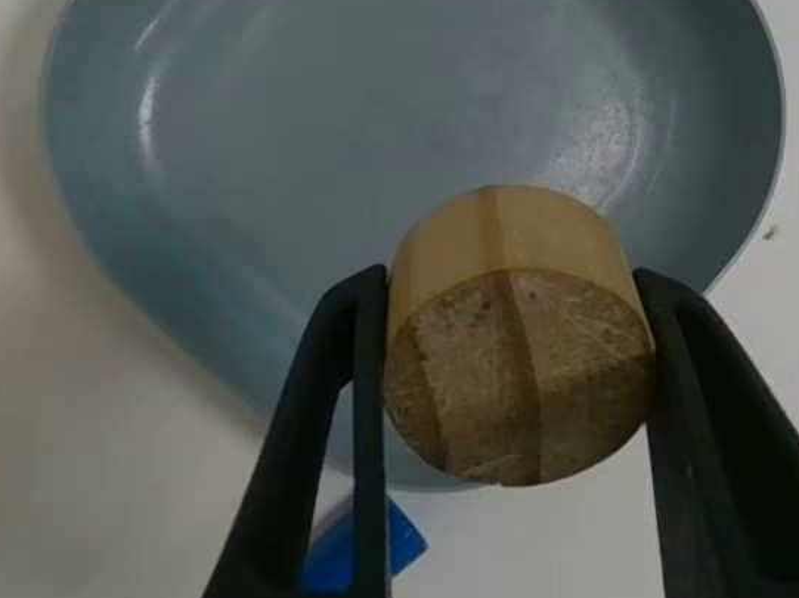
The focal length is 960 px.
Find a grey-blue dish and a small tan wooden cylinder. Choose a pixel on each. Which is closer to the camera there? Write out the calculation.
Grey-blue dish: at (414, 9), depth ~ 20.7 cm
Small tan wooden cylinder: at (520, 344), depth ~ 10.8 cm
Comparison: 10.8 < 20.7
Closer to the camera: small tan wooden cylinder
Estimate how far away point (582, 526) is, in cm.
23.5
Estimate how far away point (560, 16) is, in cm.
21.2
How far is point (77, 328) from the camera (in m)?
0.205
